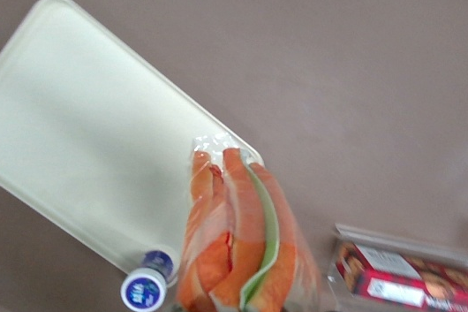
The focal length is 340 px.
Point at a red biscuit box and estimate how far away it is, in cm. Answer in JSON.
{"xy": [376, 274], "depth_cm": 42.7}
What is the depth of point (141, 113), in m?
0.483
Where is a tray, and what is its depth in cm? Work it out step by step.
Position in the image: (86, 133)
Opposite edges: (43, 215), (157, 71)
Size in the image = sqrt((157 - 43)^2 + (215 - 71)^2) = 184 px
Physical size ≈ 27.1 cm
Distance from the camera = focal length * physical size / size in the image = 340 * 27.1 / 184 = 50.1 cm
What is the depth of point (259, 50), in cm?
48.3
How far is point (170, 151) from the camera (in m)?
0.494
